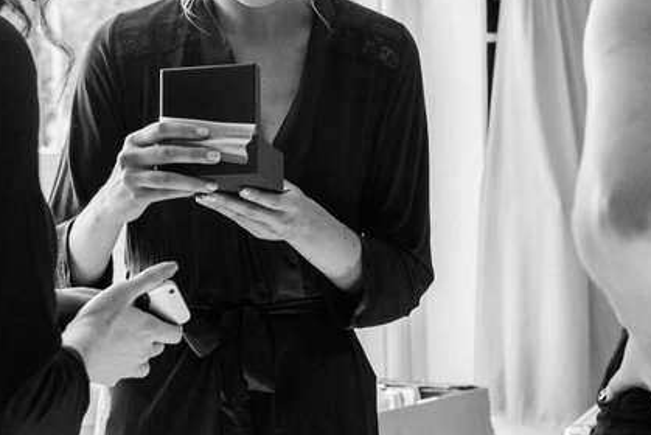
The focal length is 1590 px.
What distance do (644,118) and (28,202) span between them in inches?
19.3

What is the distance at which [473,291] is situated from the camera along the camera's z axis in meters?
4.08

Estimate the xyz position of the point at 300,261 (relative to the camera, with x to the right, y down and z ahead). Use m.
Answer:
(-0.03, 0.05, 1.88)

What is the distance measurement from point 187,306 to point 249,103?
23 centimetres

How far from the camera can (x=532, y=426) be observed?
13.1 ft

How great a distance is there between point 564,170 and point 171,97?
91.8 inches

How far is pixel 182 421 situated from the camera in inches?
72.7

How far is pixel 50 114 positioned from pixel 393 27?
8.14ft

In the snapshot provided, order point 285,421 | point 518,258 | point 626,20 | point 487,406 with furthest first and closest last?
point 518,258 → point 487,406 → point 285,421 → point 626,20

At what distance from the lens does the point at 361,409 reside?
75.4 inches

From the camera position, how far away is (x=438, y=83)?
4111 mm

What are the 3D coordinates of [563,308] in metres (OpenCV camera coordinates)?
(0.59, 0.23, 3.94)

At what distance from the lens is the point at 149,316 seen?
152 centimetres

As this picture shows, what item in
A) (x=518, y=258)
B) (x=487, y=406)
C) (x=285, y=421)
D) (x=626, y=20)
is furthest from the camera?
(x=518, y=258)

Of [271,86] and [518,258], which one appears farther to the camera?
[518,258]

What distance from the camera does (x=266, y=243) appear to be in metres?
1.87

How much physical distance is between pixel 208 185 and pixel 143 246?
20cm

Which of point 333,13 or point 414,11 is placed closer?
point 333,13

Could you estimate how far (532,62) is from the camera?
3942 mm

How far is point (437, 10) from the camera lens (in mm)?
4080

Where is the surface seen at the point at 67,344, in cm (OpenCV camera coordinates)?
(-23, 11, 143)

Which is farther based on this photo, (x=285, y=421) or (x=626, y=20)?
(x=285, y=421)

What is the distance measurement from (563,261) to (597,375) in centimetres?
38
